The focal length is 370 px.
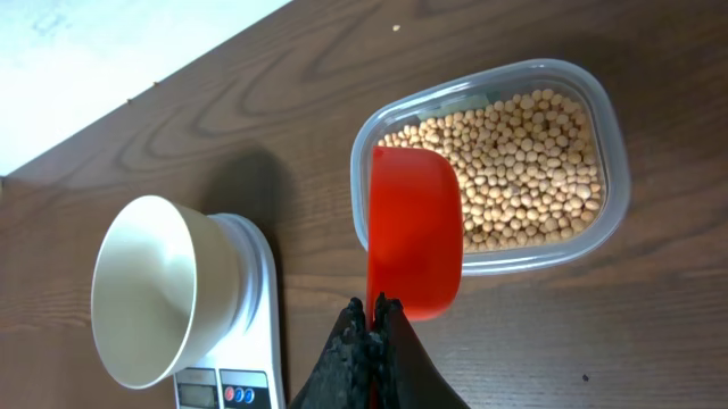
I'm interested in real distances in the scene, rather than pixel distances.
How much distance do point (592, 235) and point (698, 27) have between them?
6.53 inches

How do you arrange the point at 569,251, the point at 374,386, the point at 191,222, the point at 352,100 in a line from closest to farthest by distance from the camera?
the point at 374,386 < the point at 569,251 < the point at 191,222 < the point at 352,100

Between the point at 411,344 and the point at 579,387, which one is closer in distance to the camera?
the point at 411,344

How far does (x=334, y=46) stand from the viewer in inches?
15.19

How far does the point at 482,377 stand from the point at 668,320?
12.0 centimetres

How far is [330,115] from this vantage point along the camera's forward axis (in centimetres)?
37.5

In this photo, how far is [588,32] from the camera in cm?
26.4

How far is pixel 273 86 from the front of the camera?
1.393 feet

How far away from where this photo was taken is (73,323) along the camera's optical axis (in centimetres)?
58.6

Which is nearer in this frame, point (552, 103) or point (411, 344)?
point (411, 344)

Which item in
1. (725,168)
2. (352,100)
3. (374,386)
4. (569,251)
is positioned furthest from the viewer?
(352,100)

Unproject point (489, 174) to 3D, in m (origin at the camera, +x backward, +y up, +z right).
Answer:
(-0.232, 0.018, 0.081)

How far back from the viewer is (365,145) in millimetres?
263

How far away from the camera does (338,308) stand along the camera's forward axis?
336 millimetres

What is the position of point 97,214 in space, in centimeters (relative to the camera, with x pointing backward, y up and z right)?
(-60.0, -1.9, -43.1)

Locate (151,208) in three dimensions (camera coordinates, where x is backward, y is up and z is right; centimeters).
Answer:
(-34.8, -0.5, -19.8)

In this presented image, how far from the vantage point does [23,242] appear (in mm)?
740

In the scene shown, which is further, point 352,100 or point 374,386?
point 352,100

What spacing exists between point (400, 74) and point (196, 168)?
0.968ft

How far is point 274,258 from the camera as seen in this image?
38.4 cm

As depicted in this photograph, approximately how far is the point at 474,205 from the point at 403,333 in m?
0.173

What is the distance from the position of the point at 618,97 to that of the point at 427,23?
16.9cm

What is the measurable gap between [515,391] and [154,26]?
1.760ft
